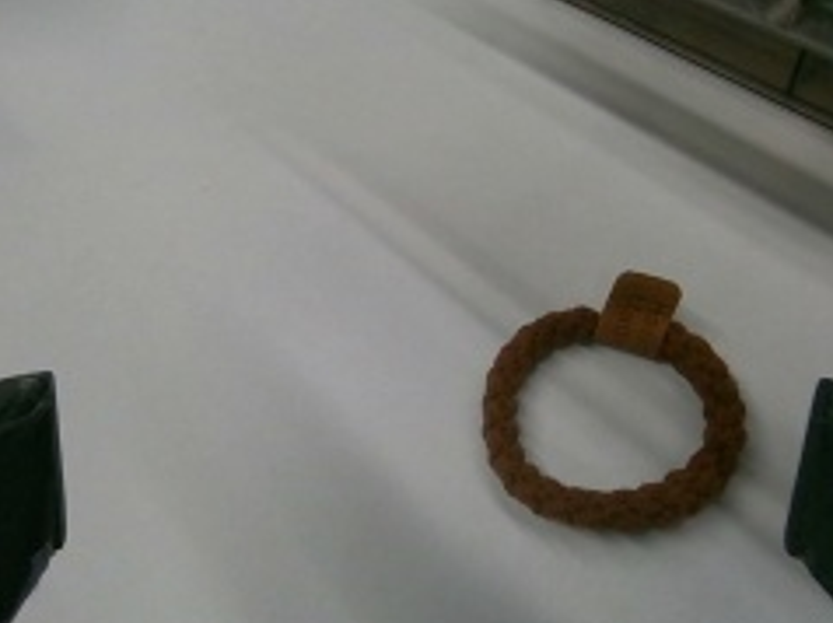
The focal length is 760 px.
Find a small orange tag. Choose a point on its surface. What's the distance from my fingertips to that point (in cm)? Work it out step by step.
Where the fingertips would meet: at (405, 398), depth ≈ 11.2 cm
Small orange tag: at (642, 302), depth ≈ 16.4 cm
Forward = object depth - fingertip depth = 16.4 - 11.2 = 5.2 cm
Right of the fingertips ≈ 5.6 cm
Down from the fingertips ≈ -1.7 cm
Straight-line distance = sqrt(forward^2 + right^2 + down^2) = sqrt(5.2^2 + 5.6^2 + (-1.7)^2) = 7.8 cm
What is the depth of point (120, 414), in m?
0.192
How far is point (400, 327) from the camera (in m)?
0.187
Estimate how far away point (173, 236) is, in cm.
21.8
